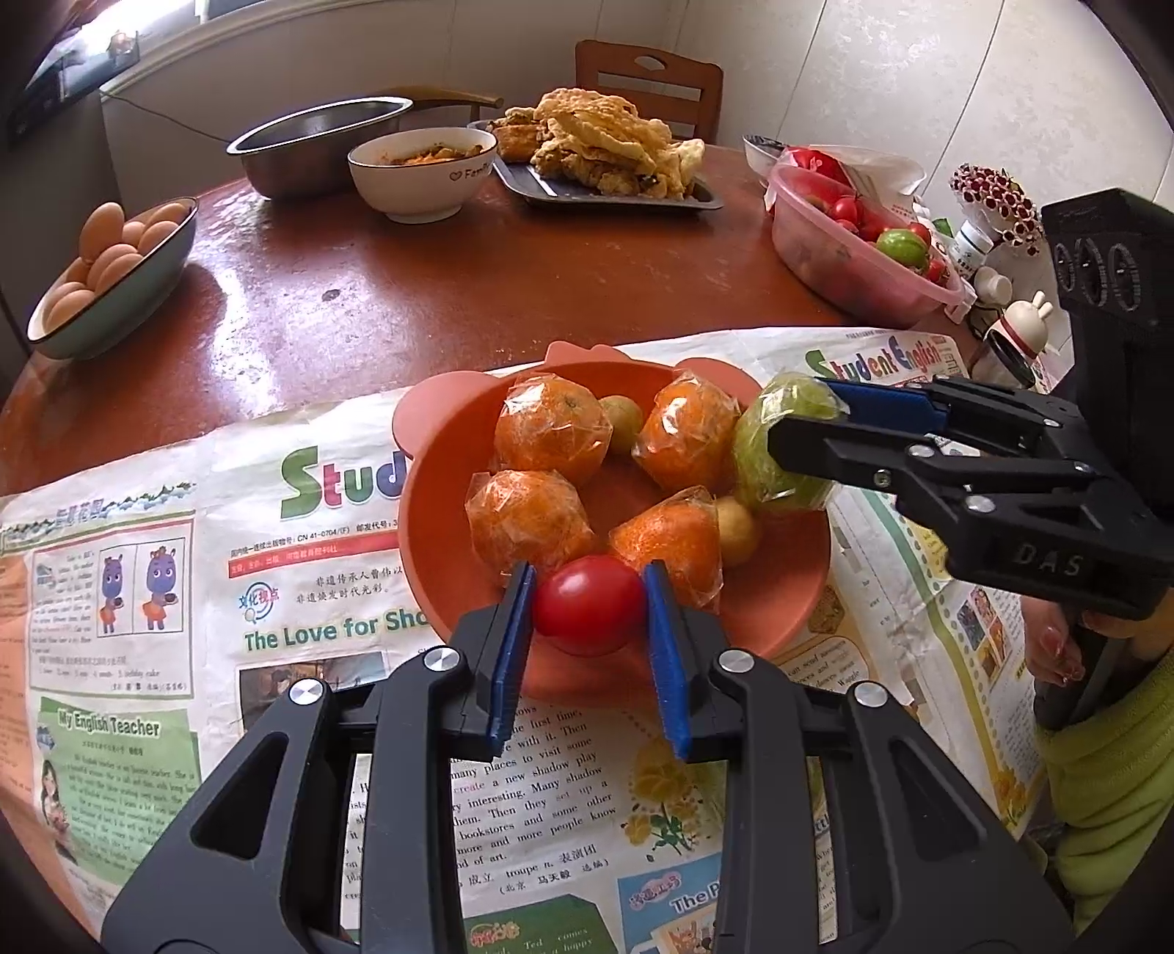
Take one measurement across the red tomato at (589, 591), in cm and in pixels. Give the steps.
Actual size ≈ 2.6 cm
Opposite edges: (589, 555), (589, 655)
Size in pixels = 655 - 555 = 100 px
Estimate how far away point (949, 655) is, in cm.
16.1
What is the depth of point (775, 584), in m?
0.16
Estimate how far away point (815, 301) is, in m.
0.32
